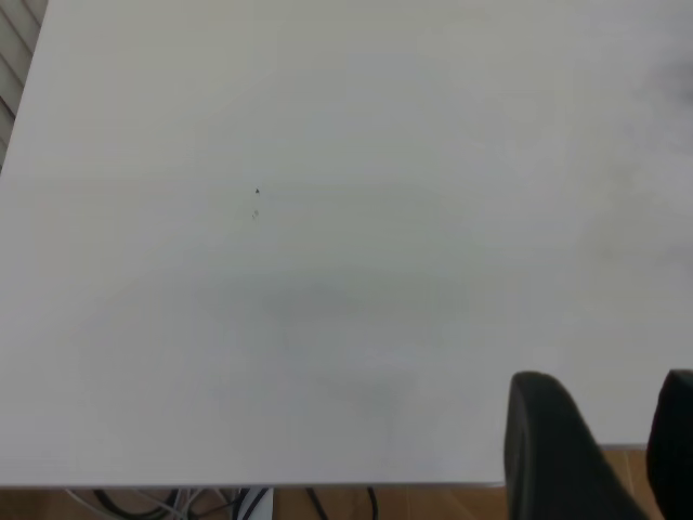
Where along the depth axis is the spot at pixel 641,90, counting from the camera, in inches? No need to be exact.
23 in

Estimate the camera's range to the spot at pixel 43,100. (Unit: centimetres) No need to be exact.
61 cm

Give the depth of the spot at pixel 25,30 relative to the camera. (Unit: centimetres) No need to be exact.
66 cm

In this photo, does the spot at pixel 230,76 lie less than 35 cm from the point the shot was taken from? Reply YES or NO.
NO

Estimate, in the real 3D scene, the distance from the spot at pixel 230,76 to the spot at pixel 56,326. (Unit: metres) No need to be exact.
0.27 m

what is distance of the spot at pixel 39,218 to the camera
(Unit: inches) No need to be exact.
22 in

